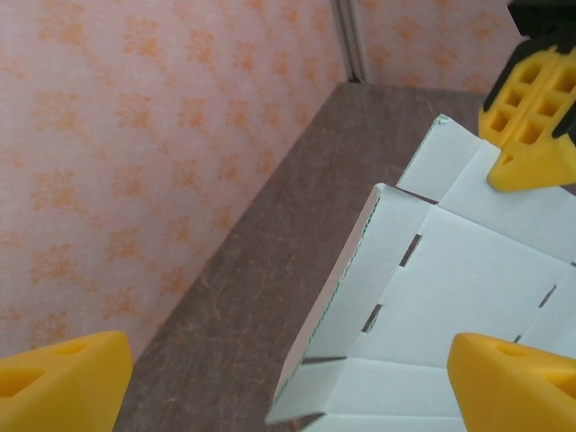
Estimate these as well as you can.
(1) How much depth separates the point at (530, 273) from the point at (192, 26)?
Solution: About 27.1 centimetres.
(2) how far past the point at (66, 195) is the point at (264, 226), depth-wise
Solution: About 22.4 centimetres.
(3) Between the point at (333, 253) and the point at (402, 397), which is nearer the lens?
Solution: The point at (402, 397).
(4) Where along the depth axis is the point at (202, 255), counting from the camera?
Solution: About 64.6 centimetres.
(5) Please determine how far apart the point at (333, 253) and the point at (264, 226) are.
Solution: About 15.0 centimetres.
